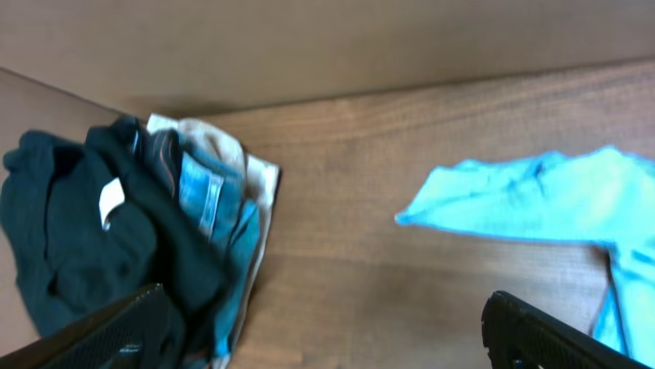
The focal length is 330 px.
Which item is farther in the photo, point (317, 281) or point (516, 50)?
point (317, 281)

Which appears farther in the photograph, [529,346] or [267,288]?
[267,288]

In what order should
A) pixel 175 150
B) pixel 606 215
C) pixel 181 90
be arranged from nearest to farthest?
pixel 606 215
pixel 175 150
pixel 181 90

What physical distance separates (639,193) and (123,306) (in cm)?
27.5

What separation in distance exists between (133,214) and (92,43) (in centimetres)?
17.0

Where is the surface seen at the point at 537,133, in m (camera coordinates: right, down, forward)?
(0.167, -0.041, 0.264)

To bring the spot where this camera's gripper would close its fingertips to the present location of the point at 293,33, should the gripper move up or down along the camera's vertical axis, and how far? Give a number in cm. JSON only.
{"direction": "up", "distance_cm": 15.1}

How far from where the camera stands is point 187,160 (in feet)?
1.064

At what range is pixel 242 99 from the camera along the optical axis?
39.1cm

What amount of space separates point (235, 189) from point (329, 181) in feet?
0.306

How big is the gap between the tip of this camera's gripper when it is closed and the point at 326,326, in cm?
23.0

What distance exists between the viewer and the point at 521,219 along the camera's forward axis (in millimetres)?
237

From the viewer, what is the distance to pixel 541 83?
271 mm

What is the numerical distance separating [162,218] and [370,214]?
180 mm

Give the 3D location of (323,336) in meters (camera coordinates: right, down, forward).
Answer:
(-0.005, 0.138, 0.303)

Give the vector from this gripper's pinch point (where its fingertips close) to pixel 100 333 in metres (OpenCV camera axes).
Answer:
(-0.046, -0.003, -0.028)

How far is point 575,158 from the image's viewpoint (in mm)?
225

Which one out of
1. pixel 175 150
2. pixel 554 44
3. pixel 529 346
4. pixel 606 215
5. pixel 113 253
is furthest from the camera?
pixel 175 150

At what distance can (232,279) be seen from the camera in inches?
12.25

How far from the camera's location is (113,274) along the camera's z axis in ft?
0.843

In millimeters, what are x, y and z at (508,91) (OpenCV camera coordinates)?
(153, -80, 282)

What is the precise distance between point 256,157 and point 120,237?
167 millimetres

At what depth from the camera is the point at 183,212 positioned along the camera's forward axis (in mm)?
288

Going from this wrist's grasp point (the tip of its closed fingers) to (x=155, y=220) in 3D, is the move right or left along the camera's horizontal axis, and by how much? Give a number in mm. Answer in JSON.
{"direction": "left", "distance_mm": 139}

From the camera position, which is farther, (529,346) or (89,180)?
(89,180)

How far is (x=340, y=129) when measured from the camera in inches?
13.74

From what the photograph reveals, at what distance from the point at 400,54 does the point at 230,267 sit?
0.241 meters
